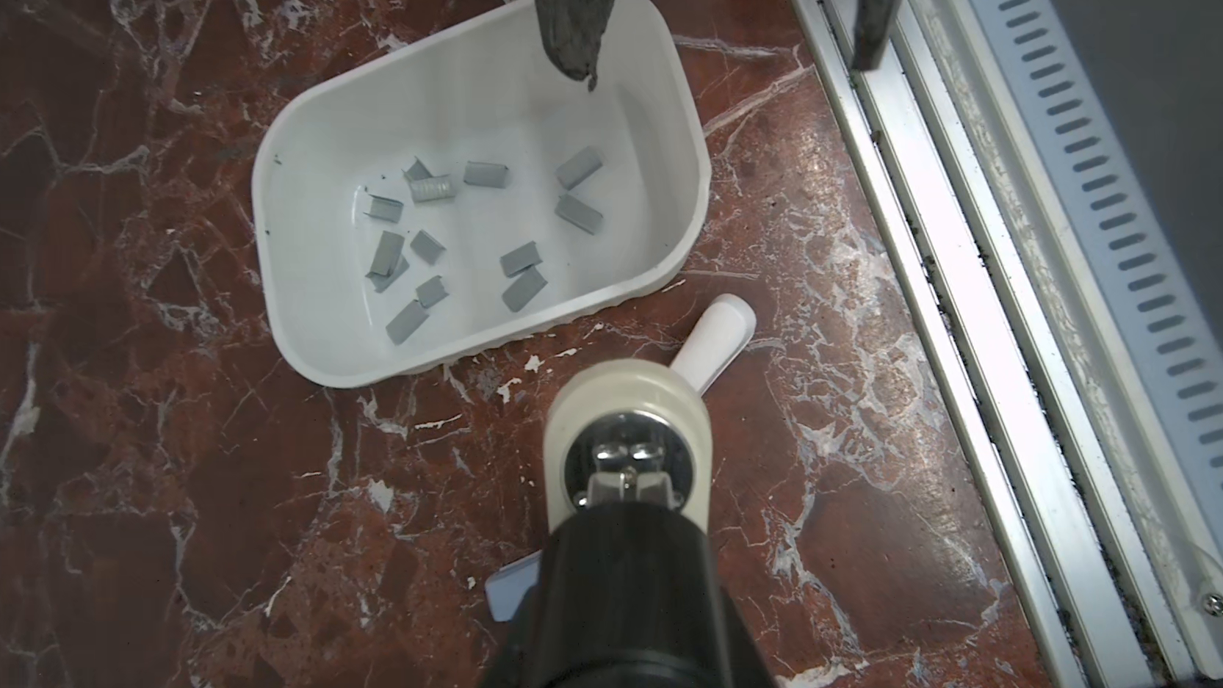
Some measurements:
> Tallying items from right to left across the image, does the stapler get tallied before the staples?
yes
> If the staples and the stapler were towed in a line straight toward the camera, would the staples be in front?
no
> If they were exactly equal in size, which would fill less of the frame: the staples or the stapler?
the staples
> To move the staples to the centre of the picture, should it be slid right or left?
right
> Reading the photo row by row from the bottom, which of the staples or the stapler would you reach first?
the stapler
